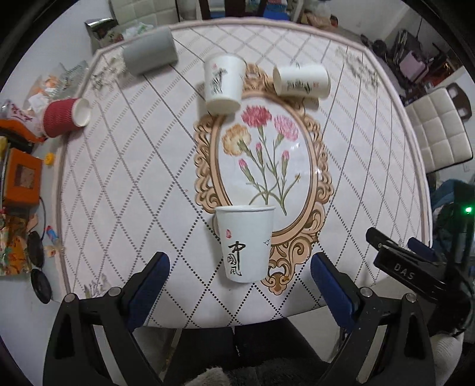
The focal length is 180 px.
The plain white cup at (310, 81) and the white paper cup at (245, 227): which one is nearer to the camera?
white paper cup
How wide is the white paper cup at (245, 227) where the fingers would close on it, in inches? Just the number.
2.3
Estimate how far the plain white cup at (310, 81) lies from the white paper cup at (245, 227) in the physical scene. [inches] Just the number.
10.1
